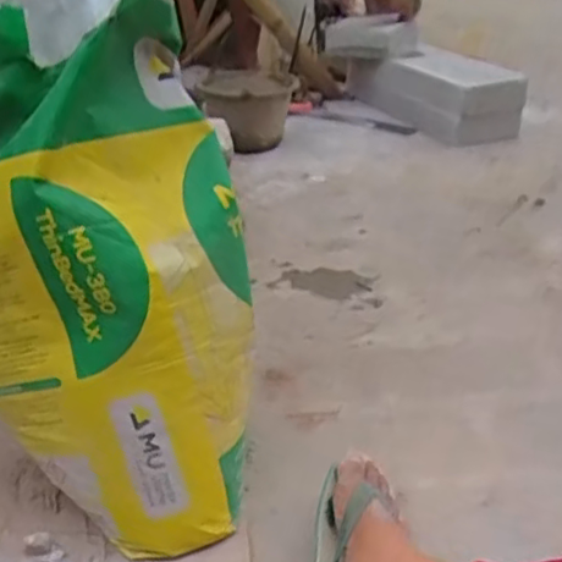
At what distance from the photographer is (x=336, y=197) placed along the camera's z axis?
151.2cm

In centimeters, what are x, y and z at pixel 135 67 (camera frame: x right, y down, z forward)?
(-13.6, -19.8, 73.1)

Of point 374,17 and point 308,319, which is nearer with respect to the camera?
point 308,319

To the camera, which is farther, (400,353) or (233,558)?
(400,353)

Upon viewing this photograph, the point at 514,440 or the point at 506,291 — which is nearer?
the point at 514,440

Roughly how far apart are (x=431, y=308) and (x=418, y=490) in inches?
15.81

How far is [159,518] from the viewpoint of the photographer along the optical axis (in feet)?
2.429

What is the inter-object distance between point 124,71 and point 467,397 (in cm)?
57.8

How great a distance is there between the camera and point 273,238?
1350 mm

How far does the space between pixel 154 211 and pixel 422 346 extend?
501 mm

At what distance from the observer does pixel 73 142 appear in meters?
0.665

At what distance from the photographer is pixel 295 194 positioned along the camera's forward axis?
4.953ft

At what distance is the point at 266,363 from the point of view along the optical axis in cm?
103.6

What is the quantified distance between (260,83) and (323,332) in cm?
73.1

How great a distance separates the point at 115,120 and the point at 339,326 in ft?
1.711

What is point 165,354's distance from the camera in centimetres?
70.7

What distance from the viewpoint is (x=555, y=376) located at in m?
1.014

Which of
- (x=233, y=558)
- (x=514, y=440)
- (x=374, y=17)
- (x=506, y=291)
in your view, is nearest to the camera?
(x=233, y=558)

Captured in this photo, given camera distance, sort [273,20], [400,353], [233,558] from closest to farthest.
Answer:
[233,558] < [400,353] < [273,20]

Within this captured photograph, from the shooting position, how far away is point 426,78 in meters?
1.788

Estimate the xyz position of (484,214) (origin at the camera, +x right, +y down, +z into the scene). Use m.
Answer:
(0.386, -0.126, 1.484)

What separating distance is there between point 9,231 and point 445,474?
512 mm

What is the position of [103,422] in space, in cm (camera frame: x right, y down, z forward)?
(-16.2, 12.9, 71.1)
